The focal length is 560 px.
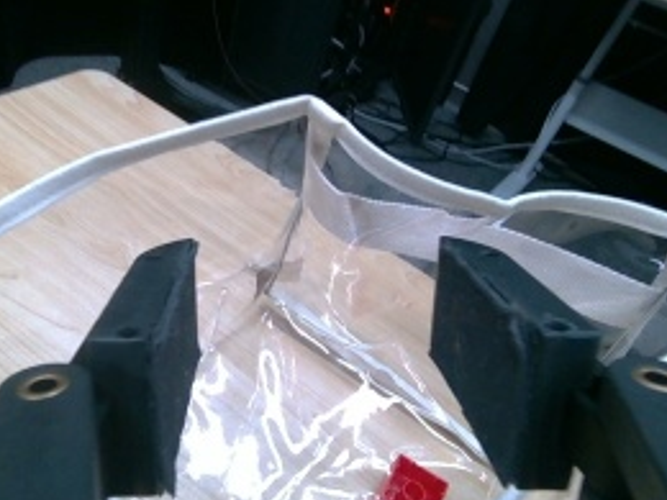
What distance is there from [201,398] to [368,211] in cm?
17.2

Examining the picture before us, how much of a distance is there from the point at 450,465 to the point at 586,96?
170.4cm

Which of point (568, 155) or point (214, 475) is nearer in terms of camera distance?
point (214, 475)

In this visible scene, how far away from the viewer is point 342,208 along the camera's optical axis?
24.9cm

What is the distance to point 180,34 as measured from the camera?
5.393 feet

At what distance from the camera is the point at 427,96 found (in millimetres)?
1793

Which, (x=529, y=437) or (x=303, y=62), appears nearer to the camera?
(x=529, y=437)

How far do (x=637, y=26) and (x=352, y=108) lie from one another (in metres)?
0.866

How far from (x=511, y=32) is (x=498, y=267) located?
6.507ft

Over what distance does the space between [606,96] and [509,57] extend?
1.065 ft

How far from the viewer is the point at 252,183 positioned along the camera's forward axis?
0.513 meters

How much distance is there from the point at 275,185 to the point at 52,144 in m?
0.206

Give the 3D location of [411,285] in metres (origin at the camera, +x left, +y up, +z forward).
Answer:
(-0.063, -0.029, 0.470)

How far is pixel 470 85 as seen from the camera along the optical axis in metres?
2.071

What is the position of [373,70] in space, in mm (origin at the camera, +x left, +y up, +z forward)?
(-138, 648, 2027)

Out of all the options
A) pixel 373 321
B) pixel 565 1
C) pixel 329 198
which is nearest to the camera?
pixel 329 198

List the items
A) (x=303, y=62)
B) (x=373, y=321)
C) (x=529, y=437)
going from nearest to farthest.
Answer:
(x=529, y=437) < (x=373, y=321) < (x=303, y=62)

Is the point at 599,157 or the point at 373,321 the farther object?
the point at 599,157

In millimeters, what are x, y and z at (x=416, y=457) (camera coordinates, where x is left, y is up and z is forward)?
(-51, -131, 360)

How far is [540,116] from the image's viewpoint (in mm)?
1952

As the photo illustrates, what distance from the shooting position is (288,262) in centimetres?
36.5

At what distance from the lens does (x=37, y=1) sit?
134.9 centimetres

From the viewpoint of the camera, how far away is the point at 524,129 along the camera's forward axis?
6.605ft
